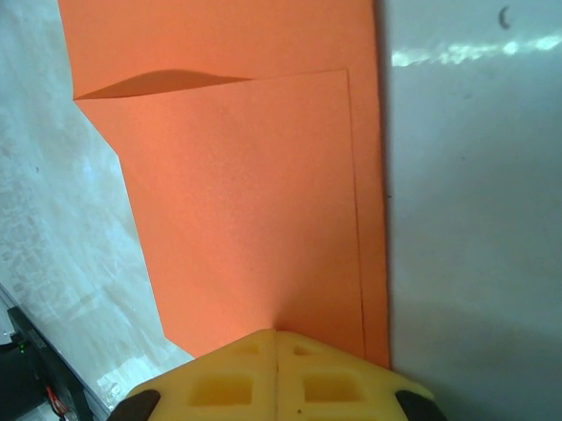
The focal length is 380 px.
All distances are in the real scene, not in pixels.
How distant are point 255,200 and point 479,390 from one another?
0.051 m

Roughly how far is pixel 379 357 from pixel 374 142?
42mm

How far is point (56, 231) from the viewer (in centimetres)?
20.2

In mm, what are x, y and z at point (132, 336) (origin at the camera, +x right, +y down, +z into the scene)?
(-68, 58, 171)

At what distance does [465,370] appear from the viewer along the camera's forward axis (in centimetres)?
6.1

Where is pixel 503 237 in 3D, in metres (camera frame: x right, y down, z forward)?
(0.030, 0.004, 0.051)

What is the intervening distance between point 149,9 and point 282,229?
5.7 cm

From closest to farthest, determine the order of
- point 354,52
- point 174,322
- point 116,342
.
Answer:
point 354,52 → point 174,322 → point 116,342

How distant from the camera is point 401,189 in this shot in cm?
5.8

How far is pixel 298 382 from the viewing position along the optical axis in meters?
0.066

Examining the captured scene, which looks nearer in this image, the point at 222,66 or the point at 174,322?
the point at 222,66

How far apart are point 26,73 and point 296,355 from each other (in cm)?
16.2

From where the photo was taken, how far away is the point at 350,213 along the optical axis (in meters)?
0.063

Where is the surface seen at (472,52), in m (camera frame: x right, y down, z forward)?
(0.024, -0.020, 0.046)

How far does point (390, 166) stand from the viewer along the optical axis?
0.058 meters

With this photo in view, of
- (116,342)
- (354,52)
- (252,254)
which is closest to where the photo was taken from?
(354,52)

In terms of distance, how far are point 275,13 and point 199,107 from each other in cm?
2.7

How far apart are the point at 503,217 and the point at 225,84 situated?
52 mm

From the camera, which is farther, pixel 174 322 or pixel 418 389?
pixel 174 322

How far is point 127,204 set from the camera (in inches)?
5.06

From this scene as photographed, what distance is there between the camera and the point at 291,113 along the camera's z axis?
0.064 meters

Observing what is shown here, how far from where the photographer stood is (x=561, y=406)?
0.053m

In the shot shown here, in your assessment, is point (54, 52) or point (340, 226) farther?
point (54, 52)
